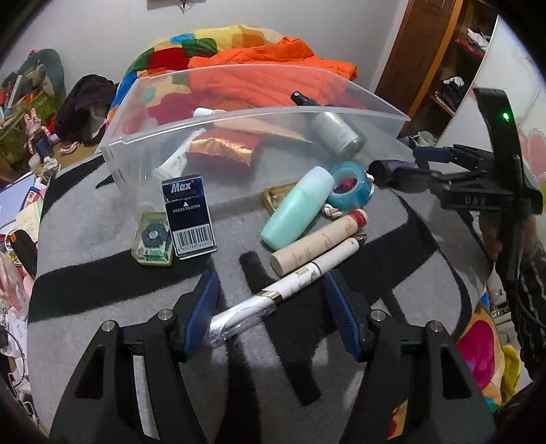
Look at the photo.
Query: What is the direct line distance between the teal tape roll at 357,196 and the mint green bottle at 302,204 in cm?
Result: 4.6
